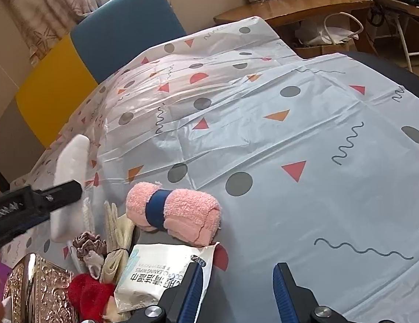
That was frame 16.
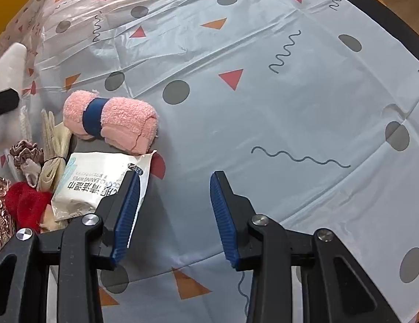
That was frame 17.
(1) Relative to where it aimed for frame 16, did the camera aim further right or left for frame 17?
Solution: Right
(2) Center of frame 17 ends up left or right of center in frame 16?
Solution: Right
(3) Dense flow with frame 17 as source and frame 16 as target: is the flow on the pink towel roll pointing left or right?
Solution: Right
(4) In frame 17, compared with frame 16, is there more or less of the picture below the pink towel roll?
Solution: More
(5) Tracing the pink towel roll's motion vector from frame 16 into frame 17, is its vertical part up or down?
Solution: Up
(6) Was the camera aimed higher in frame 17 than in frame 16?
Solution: No
